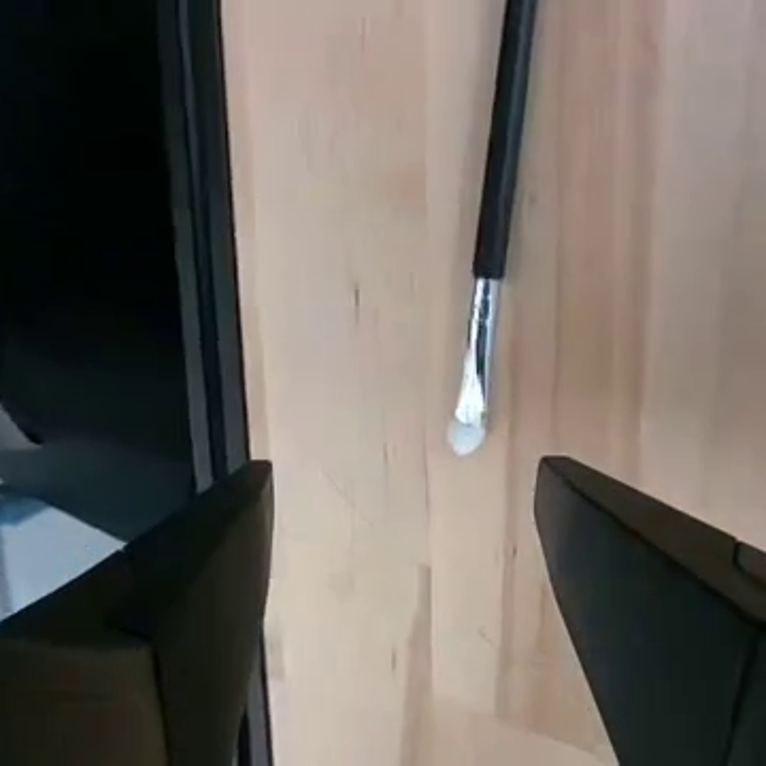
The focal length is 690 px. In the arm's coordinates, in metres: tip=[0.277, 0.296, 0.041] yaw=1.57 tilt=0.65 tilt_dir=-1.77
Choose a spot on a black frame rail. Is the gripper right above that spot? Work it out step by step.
Black frame rail: at (198, 235)
Spot straight below the gripper: (530, 430)
Gap right in the picture: about -0.091 m
Gap up in the picture: about 0.038 m
Picture right, in the arm's axes = (cos(yaw), sin(yaw)) = (cos(1.57), sin(1.57)) = (0.001, 1.000)
Picture up, in the arm's axes = (-sin(yaw), cos(yaw)) = (-1.000, 0.001)
Move = gap right * picture right + gap up * picture up = -0.091 * (0.001, 1.000) + 0.038 * (-1.000, 0.001) = (-0.038, -0.091) m
New position = tip + move = (0.277, 0.296) + (-0.038, -0.091) = (0.239, 0.205) m
Length of the move = sqrt((-0.038)^2 + (-0.091)^2) = 0.099 m
Lined up (within 0.02 m)? 0.099 >= 0.02, so no
